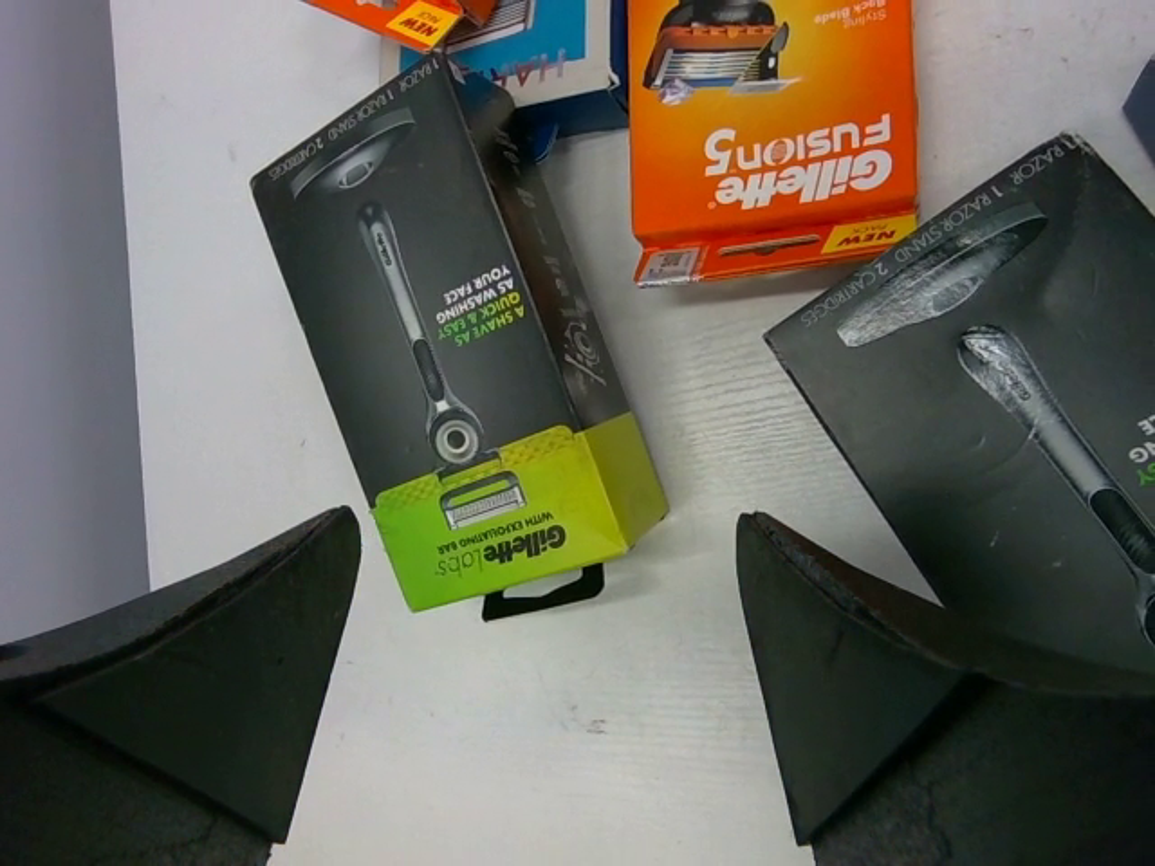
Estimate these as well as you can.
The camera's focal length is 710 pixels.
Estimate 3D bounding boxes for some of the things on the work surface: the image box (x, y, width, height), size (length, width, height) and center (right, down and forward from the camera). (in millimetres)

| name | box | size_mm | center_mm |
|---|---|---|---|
| black green razor box | [253, 56, 415, 554] | [174, 99, 86] | [-41, -29, 277] |

